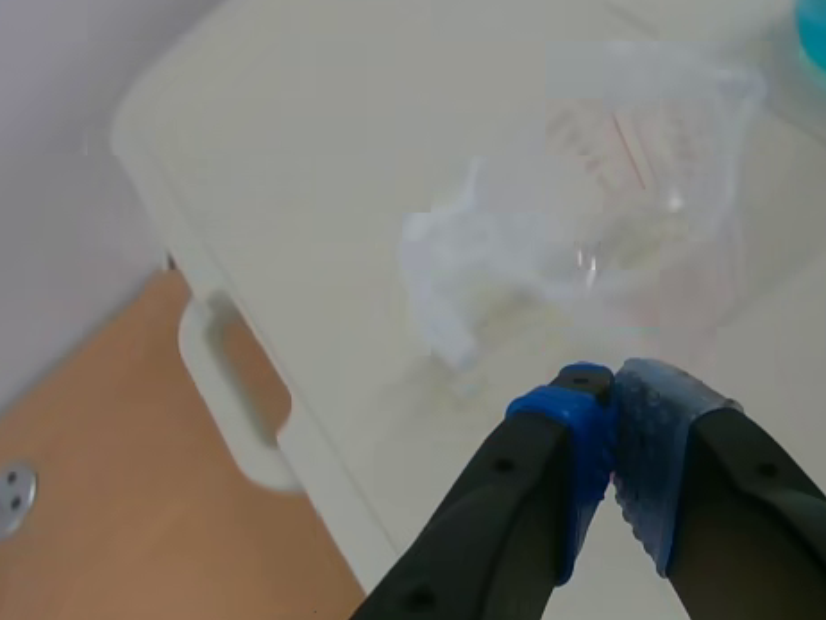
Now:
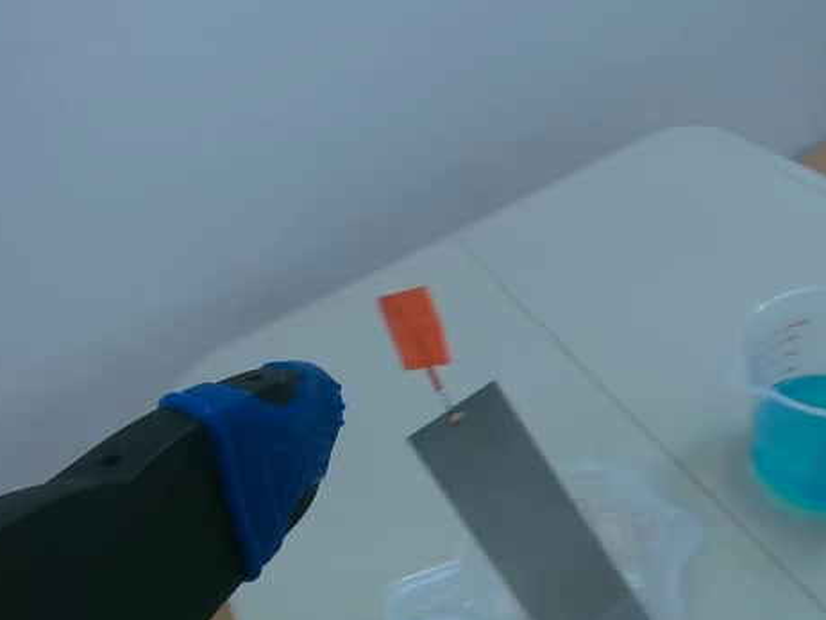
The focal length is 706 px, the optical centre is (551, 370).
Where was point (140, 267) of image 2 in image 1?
out of view
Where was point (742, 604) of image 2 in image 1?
[804, 203]
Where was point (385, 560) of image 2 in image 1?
[394, 238]
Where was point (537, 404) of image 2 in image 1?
[531, 38]
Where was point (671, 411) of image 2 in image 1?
[693, 11]
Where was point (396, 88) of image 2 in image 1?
out of view
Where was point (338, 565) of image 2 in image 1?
[345, 254]
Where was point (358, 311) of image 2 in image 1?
out of view
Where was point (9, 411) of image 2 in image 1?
out of view
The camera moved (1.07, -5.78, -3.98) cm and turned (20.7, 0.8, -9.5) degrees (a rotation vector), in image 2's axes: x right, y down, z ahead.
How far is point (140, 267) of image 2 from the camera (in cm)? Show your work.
Same point in image 1: out of view, so can't triangulate
Depth ≈ 64.2 cm
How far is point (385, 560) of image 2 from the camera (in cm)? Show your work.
Same point in image 1: (394, 238)
Lens distortion: small
With the camera's turn undone = (394, 238) rotated by (-20.7, -0.8, 9.5) degrees = (387, 470)
Shift in y = 470 − 560 = -90 px
Pixels from centre = 470 − 370 = 100 px
Depth = (focal length × move down − pixels from centre × move ahead) / shift = (706 × (-5.78) − 100 × (-3.98)) / (-90) = (-4080.68 − (-398)) / (-90) = -3682.68 / (-90) = 40.9 cm
